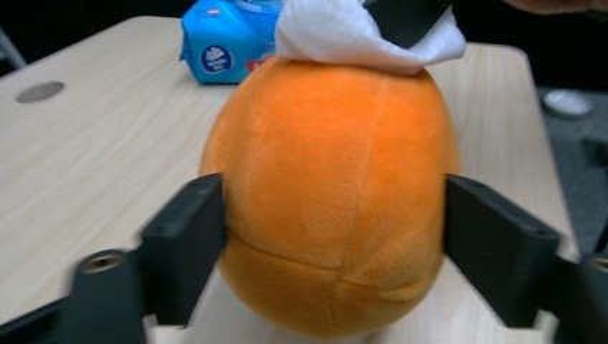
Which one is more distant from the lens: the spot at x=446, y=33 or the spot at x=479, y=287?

spot at x=446, y=33

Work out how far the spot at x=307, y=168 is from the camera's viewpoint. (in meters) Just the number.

0.078

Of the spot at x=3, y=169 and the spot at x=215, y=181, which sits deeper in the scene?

spot at x=3, y=169

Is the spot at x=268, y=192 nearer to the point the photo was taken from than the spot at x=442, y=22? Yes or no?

Yes

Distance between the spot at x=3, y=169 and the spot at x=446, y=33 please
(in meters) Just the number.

0.345

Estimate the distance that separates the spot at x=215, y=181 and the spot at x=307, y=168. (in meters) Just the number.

0.026

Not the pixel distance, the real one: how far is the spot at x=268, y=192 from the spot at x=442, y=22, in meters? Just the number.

0.085

